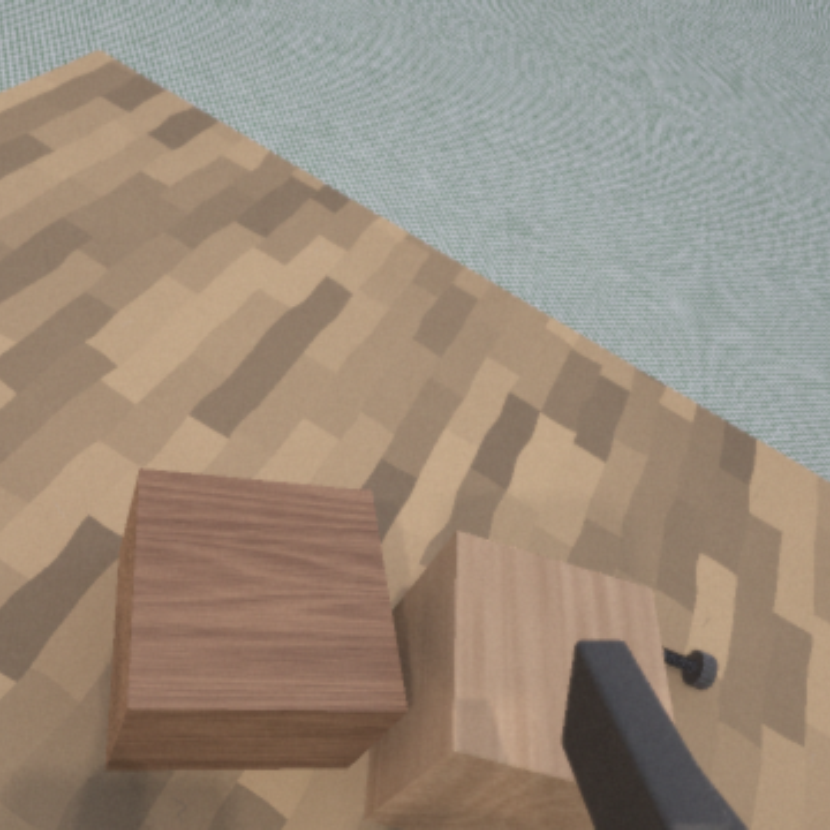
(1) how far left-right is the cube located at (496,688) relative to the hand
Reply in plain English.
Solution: The lateral offset of the cube located at (496,688) from the gripper fingertips is 5.1 centimetres right.
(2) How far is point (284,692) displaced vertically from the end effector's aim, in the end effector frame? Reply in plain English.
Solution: From the hand camera's perspective, point (284,692) is offset from the gripper centerline by 3.5 centimetres down.
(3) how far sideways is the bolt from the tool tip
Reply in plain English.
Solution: The off-center distance of the bolt from the gripper centerline is 13.2 centimetres right.
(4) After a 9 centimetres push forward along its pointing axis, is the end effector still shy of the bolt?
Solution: Yes.
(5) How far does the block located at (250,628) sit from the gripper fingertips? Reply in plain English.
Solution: The distance from the fingertips to the block located at (250,628) is 6.0 centimetres.
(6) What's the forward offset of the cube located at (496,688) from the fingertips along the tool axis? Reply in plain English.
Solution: To be level with the cube located at (496,688), the gripper must still advance 4.4 centimetres.
